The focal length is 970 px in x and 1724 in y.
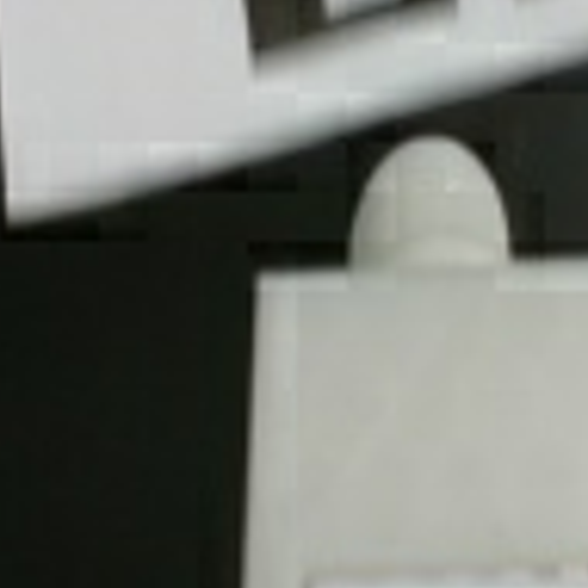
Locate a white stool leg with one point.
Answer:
(448, 454)

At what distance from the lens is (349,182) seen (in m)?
0.21

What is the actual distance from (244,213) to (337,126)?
2.3cm

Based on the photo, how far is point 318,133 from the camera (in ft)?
0.70

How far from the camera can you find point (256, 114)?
0.21 metres

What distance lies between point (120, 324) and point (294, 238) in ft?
0.12

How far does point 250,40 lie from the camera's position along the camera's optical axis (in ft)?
0.72

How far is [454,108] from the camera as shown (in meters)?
0.21

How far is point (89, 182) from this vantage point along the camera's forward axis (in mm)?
210

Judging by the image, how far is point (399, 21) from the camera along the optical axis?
0.22 m

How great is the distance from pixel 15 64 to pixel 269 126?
5.4cm

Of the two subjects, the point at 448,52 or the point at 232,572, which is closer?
the point at 232,572

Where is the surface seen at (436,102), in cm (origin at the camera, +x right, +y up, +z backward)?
(3.1, 2.4, -21.4)

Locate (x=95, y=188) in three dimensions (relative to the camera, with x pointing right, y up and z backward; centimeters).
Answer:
(-4.1, 1.2, -21.0)

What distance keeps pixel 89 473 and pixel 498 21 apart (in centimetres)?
10.4

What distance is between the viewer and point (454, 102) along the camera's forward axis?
8.42 inches

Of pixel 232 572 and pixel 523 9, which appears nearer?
pixel 232 572
